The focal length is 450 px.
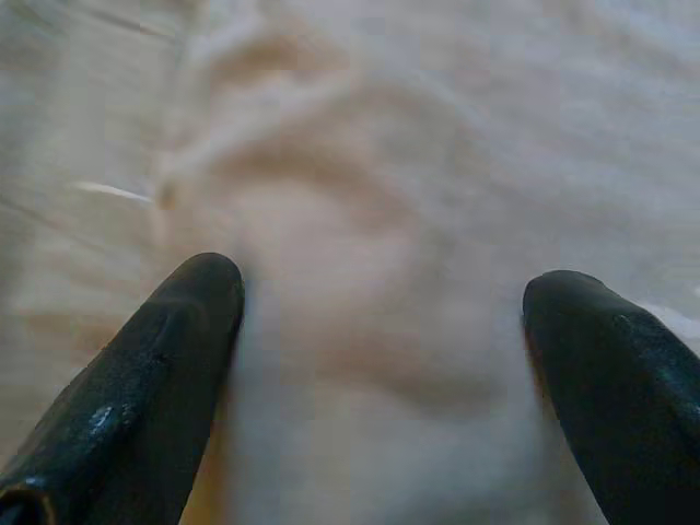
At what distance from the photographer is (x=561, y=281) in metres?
0.09

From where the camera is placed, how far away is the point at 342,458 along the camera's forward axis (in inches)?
3.42

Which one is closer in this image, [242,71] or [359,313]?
[359,313]

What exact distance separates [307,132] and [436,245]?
0.04 metres

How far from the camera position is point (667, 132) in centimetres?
11.4

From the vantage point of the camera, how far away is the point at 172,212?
0.363ft

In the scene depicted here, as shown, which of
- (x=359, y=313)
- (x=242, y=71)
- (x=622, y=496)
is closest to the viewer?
(x=622, y=496)

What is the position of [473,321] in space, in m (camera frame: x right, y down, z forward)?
(0.026, 0.013, 0.098)

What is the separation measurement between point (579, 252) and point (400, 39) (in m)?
0.07

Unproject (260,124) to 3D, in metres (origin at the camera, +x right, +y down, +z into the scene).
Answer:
(-0.023, -0.033, 0.106)

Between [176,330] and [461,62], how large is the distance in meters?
0.09

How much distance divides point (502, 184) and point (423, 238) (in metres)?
0.03

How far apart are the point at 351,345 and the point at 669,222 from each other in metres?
0.09

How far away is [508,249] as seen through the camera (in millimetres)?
107

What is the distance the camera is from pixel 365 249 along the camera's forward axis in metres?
0.10

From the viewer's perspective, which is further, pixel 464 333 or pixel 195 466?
pixel 464 333

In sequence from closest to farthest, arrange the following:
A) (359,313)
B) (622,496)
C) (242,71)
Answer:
(622,496) → (359,313) → (242,71)

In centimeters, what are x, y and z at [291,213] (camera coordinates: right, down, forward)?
(-1.5, -1.2, 10.3)

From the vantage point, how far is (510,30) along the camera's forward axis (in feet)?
0.38

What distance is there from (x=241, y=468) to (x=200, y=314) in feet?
0.10

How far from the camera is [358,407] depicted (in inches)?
3.55

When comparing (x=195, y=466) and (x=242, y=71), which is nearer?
(x=195, y=466)

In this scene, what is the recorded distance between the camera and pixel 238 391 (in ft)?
0.30
